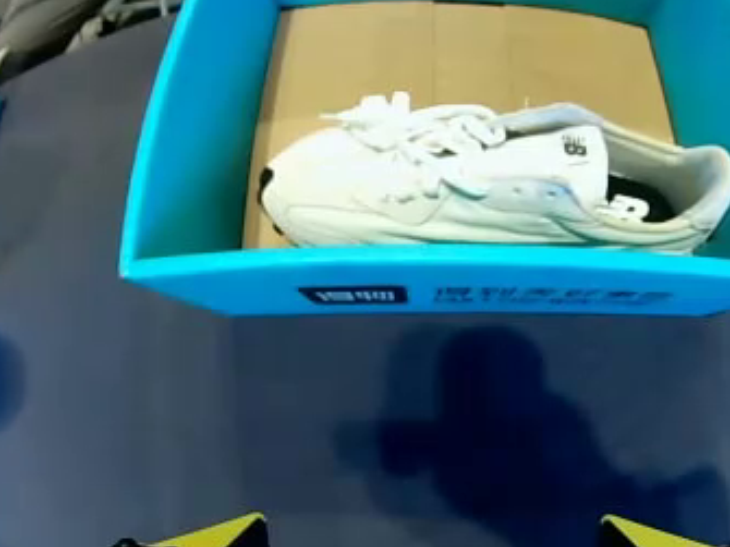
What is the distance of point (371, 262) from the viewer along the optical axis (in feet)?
0.612

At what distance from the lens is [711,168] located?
0.203 m

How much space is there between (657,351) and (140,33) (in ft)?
1.962

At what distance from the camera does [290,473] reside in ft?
0.995

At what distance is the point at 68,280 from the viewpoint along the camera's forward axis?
36.4cm

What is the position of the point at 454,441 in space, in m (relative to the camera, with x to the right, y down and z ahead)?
(0.060, 0.114, 0.295)

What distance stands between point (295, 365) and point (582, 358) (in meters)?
0.207

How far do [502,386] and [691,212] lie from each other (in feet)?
0.565

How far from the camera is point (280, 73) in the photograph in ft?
1.221

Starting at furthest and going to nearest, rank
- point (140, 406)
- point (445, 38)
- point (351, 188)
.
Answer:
point (445, 38) > point (140, 406) > point (351, 188)

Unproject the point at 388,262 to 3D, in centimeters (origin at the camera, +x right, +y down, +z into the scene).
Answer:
(1.0, -0.4, 18.6)

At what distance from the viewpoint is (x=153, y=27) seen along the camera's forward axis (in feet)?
1.398

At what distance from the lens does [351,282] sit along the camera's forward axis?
21.8 cm

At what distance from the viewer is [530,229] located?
23.5 centimetres

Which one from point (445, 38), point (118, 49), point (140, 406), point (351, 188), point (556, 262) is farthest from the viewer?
point (118, 49)

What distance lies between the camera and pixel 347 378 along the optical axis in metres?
0.314

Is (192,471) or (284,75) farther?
(284,75)

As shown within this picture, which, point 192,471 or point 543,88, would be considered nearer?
point 192,471

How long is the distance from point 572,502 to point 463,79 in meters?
0.342

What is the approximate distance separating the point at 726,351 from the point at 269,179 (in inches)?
14.48

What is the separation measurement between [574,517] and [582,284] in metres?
0.185

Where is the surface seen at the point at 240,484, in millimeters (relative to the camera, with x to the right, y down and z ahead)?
(-97, 151, 306)

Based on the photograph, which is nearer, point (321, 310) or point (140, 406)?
point (321, 310)
